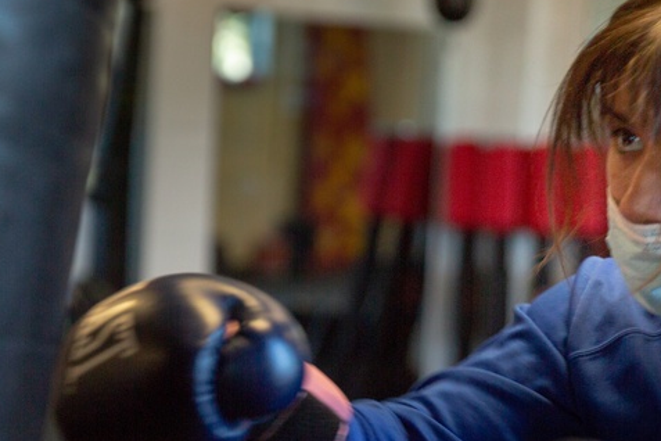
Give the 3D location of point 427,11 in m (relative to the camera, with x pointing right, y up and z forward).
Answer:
(0.35, 0.75, 5.01)

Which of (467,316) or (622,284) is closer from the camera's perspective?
(622,284)

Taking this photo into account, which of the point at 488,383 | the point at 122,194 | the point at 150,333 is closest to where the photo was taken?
the point at 150,333

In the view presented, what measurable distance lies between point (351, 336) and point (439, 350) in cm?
43

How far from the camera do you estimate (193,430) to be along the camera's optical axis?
1042mm

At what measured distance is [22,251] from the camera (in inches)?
43.3

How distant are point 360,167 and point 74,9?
3868 millimetres

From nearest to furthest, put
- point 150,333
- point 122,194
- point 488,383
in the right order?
point 150,333
point 488,383
point 122,194

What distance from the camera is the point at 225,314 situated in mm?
1089

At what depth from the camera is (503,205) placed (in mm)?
4420

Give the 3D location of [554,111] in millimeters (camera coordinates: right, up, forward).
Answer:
(196, 94, 1203)

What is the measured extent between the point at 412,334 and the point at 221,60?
124 cm

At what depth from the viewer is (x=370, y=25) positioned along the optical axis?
16.0ft

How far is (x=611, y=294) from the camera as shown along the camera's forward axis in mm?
1318

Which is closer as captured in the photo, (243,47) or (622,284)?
(622,284)

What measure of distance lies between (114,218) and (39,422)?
10.4 feet

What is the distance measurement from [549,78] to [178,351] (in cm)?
421

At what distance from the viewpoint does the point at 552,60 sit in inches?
200

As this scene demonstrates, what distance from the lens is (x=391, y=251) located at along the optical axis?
492 centimetres

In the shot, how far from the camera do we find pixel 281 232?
15.5ft

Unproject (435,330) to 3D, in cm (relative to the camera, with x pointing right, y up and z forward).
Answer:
(40, -42, 512)

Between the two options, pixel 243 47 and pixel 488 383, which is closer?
pixel 488 383

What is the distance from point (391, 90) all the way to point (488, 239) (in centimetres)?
64
